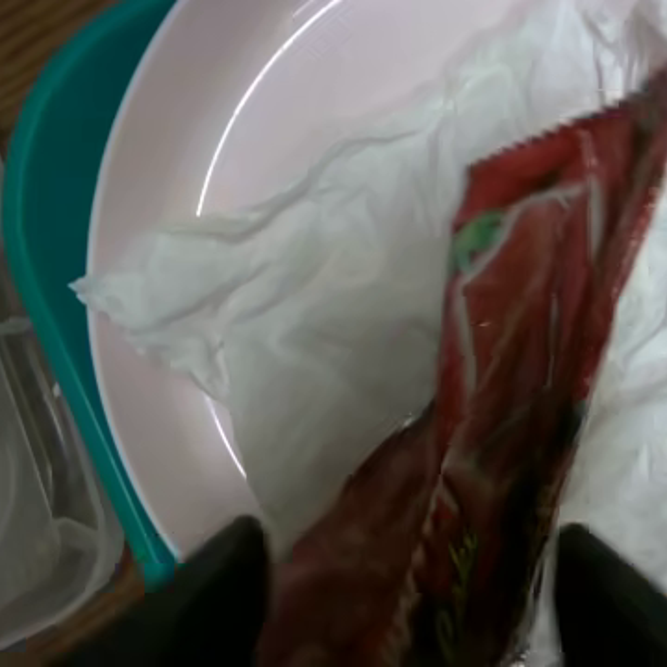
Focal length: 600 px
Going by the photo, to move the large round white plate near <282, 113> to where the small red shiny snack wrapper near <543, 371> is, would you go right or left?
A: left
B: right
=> B
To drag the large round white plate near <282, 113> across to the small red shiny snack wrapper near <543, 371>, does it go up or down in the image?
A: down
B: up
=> A
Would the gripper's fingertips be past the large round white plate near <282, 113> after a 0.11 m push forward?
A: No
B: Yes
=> B
